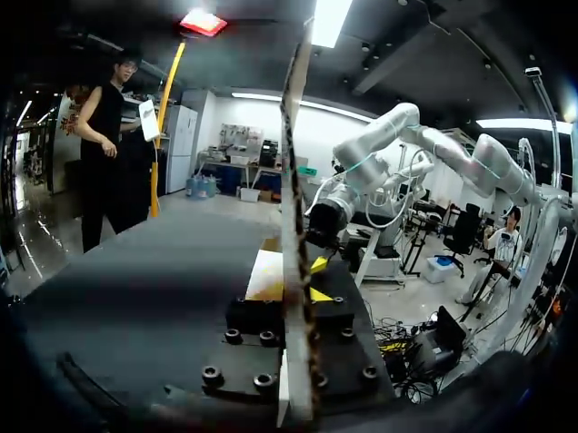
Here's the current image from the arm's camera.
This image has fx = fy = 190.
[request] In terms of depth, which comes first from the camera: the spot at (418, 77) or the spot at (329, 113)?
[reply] the spot at (418, 77)
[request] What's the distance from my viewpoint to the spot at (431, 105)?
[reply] approximately 10.3 ft
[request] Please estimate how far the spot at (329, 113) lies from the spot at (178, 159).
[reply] approximately 12.5 ft
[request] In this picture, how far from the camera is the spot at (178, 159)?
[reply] approximately 11.6 ft
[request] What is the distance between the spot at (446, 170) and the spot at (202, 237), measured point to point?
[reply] approximately 21.2 ft
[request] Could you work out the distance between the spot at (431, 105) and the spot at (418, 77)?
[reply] approximately 4.3 ft
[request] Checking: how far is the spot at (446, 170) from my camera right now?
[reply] approximately 14.0 ft
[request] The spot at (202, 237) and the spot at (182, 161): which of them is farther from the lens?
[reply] the spot at (182, 161)
